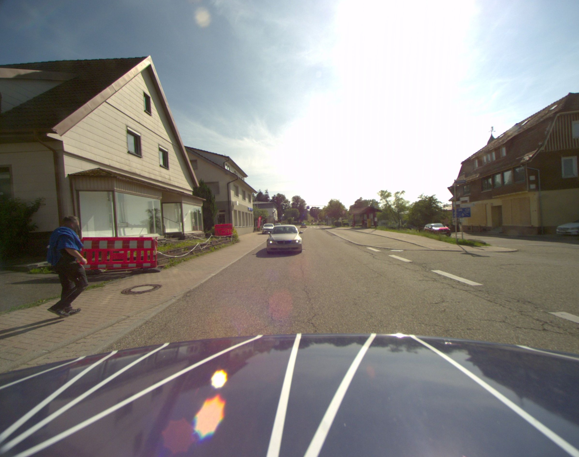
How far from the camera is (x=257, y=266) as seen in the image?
8.68 m

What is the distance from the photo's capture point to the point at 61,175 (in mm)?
7887

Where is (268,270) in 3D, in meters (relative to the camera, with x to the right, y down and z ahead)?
(-0.74, 1.47, 7.87)

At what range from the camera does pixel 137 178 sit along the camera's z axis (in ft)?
37.6

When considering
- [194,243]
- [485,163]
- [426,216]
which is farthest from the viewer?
[426,216]

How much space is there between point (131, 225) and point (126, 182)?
265 cm

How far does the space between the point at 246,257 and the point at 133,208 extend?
19.6ft

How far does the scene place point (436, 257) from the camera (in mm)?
9516

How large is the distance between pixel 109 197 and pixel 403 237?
61.8 ft

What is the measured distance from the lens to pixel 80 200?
8497 mm

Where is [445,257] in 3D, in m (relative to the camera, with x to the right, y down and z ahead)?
(6.89, 1.28, 9.43)

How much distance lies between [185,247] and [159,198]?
2.80 meters

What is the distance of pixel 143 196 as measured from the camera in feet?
34.1

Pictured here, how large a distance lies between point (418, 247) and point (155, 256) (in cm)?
1266

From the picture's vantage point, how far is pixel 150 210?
538 inches

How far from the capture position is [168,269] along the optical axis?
8051mm

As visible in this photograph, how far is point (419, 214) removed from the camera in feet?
145

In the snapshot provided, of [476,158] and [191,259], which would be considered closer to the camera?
[191,259]

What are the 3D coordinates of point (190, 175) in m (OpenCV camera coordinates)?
(-7.48, -4.02, 16.96)

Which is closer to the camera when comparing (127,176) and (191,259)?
(191,259)

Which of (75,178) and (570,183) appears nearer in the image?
(75,178)

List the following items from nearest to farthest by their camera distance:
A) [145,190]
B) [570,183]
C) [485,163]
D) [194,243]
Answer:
[145,190], [194,243], [570,183], [485,163]

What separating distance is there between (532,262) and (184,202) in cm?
1731
